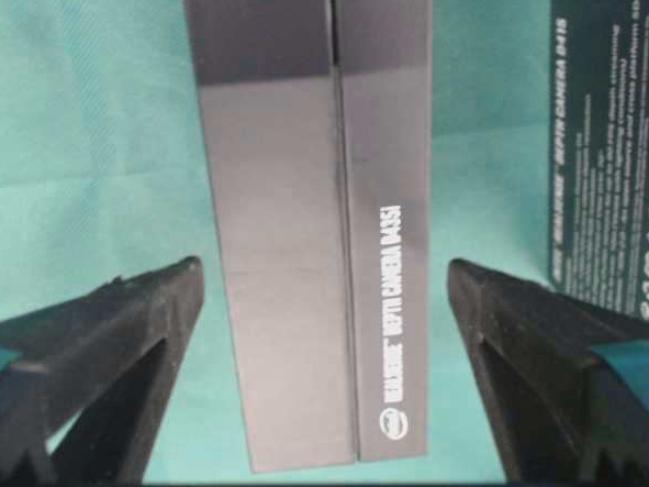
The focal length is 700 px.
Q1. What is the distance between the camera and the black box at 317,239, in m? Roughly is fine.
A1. 0.16 meters

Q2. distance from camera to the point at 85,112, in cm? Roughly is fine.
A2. 23 centimeters

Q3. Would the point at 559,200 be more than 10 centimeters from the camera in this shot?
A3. yes

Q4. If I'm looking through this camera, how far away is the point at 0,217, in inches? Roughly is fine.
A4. 10 inches

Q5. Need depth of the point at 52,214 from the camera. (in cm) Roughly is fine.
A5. 25 centimeters

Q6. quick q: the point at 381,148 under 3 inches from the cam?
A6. no

